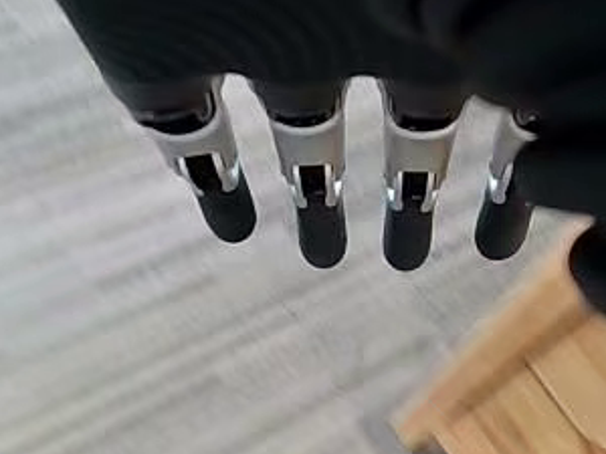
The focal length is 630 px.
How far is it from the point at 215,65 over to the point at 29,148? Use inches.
27.8 inches.
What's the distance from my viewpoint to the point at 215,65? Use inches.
3.7 inches.
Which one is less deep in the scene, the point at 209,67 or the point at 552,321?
The point at 209,67.
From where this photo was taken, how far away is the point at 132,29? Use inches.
3.5 inches.
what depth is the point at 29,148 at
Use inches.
29.2 inches.
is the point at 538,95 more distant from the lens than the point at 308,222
No.
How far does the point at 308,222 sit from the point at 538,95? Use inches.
5.2 inches.
